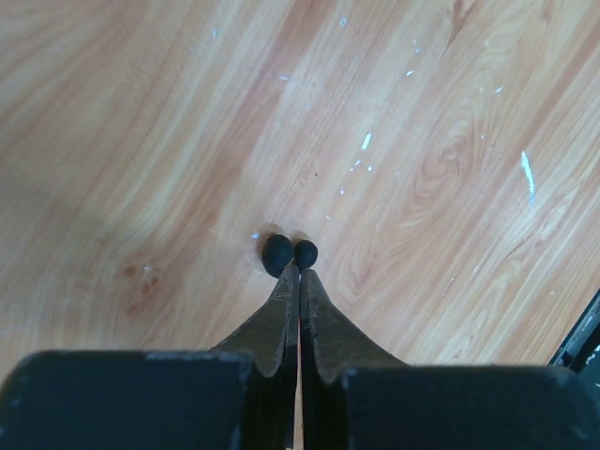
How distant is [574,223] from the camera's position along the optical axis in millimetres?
254

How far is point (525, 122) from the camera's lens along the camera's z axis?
8.74 inches

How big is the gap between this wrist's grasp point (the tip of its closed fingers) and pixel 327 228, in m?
0.060

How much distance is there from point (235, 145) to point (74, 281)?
0.092 m

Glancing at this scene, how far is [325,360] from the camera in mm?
70

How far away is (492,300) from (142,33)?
238mm

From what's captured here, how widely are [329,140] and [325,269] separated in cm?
6.6

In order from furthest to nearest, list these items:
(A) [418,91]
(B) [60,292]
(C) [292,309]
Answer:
(A) [418,91]
(B) [60,292]
(C) [292,309]

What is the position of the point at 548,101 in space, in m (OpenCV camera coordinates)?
(0.138, -0.068, 0.223)

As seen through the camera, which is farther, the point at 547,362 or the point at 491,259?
the point at 547,362

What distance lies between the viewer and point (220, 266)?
19.4 centimetres

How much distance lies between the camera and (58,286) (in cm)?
17.5

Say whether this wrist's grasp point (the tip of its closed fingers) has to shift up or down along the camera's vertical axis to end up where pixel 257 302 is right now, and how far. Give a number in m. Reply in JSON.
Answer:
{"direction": "down", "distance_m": 0.020}

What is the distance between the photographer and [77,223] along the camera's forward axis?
170 millimetres

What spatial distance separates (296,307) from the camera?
0.104 meters

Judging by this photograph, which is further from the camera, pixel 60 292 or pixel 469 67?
pixel 469 67

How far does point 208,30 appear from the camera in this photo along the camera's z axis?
16.4 cm

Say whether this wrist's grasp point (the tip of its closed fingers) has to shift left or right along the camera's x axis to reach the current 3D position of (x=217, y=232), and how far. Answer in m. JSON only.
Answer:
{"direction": "left", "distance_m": 0.038}

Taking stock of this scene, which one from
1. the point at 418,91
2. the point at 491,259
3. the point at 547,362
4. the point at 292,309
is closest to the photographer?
the point at 292,309

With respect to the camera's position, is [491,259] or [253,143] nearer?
[253,143]

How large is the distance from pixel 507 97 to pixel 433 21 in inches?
2.36

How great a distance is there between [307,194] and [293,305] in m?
0.099

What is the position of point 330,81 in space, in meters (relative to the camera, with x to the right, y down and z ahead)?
(0.014, -0.065, 0.184)

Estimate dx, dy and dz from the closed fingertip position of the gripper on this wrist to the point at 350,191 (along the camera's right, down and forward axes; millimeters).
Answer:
(25, -35, 53)

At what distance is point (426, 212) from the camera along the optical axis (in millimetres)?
219

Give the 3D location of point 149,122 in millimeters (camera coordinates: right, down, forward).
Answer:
(-62, -42, 167)

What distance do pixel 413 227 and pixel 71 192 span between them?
165 mm
